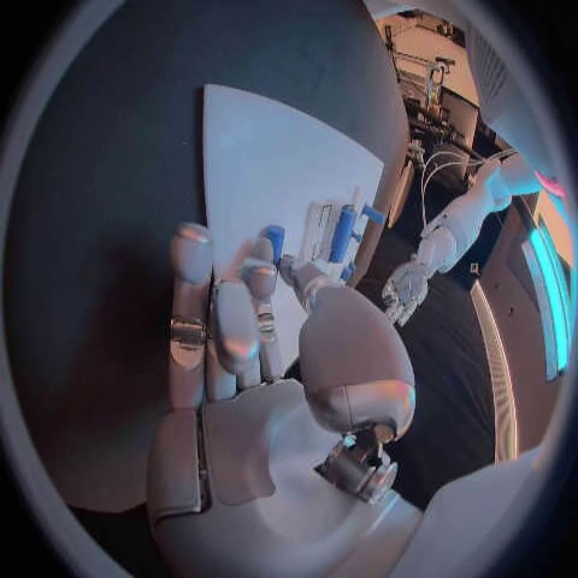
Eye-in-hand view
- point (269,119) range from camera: 8.4 centimetres
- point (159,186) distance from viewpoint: 6.1 centimetres
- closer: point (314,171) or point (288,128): point (288,128)
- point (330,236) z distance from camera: 19.2 centimetres
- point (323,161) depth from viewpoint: 14.1 centimetres
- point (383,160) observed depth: 28.1 centimetres
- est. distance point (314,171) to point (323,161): 1.5 centimetres
